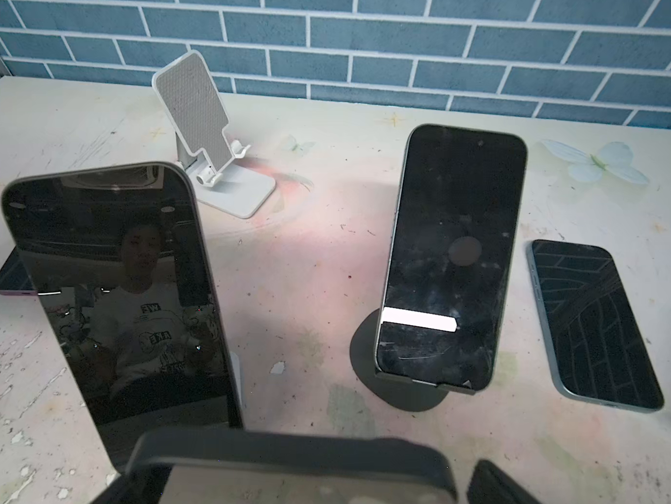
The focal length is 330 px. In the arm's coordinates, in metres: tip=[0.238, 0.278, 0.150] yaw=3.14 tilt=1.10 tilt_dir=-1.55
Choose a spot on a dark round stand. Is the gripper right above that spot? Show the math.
Dark round stand: pixel (400, 391)
Spot straight below the gripper: (300, 480)
Offset right in the image ≈ 0.068 m
Offset up in the image ≈ 0.077 m
Image right, in the arm's axes = (cos(yaw), sin(yaw)) = (cos(3.14), sin(3.14)) = (-1.000, 0.002)
Image up, in the arm's axes = (-sin(yaw), cos(yaw)) = (-0.002, -1.000)
Move = offset right · image right + offset up · image up = 0.068 · (-1.000, 0.002) + 0.077 · (-0.002, -1.000) = (-0.068, -0.077) m
New position = tip + move = (0.238, 0.278) + (-0.068, -0.077) = (0.170, 0.201) m
Length of the move = √((-0.068)² + (-0.077)²) = 0.103 m
Lined up (within 0.02 m)? 0.103 ≥ 0.02, so no
